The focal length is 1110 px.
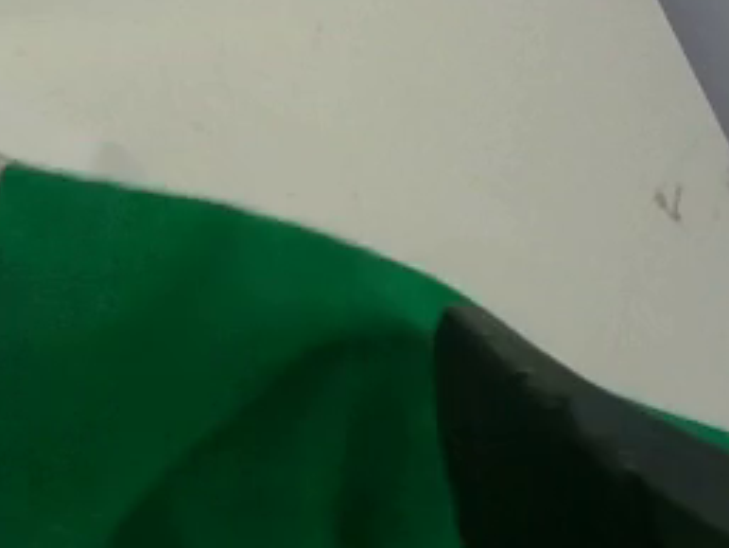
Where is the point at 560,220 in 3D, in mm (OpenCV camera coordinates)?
(114, -33, 683)

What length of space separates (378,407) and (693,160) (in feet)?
2.15

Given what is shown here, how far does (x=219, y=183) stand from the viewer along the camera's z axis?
0.54 meters

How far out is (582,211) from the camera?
698 mm

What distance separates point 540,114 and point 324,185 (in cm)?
18.9

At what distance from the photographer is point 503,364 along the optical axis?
0.416ft

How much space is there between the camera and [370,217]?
592mm

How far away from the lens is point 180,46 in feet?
1.83

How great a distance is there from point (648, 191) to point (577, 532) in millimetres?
663

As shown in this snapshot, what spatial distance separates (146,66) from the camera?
539mm

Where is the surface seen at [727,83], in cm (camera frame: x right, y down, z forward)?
(26.7, -14.3, 86.9)

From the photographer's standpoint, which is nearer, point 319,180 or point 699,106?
point 319,180

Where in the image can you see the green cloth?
(222, 450)

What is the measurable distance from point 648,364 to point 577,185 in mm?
114

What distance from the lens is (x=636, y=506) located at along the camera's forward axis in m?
0.09

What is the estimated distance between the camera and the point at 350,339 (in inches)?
6.75
